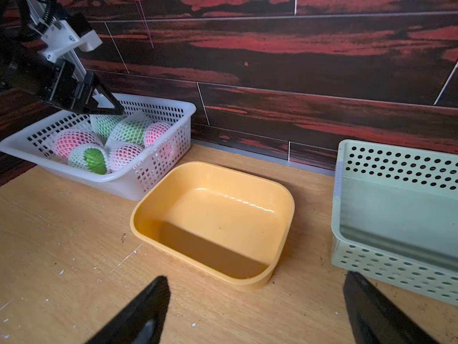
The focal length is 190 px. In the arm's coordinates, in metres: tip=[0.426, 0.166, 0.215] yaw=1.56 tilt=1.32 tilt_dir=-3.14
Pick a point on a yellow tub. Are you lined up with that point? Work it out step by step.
Yellow tub: at (212, 169)
Spot straight below the gripper: below the image
Offset right in the image: about -0.090 m
Offset up in the image: about 0.250 m
Image right, in the arm's axes = (cos(yaw), sin(yaw)) = (cos(1.56), sin(1.56)) = (0.011, 1.000)
Image up, in the arm's axes = (-sin(yaw), cos(yaw)) = (-1.000, 0.011)
Move = offset right * image right + offset up * image up = -0.090 * (0.011, 1.000) + 0.250 * (-1.000, 0.011) = (-0.251, -0.087) m
Target = tip + move = (0.426, 0.166) + (-0.251, -0.087) = (0.175, 0.079) m
Distance to move = sqrt((-0.251)^2 + (-0.087)^2) = 0.266 m
Lined up (within 0.02 m)? 0.266 >= 0.02, so no
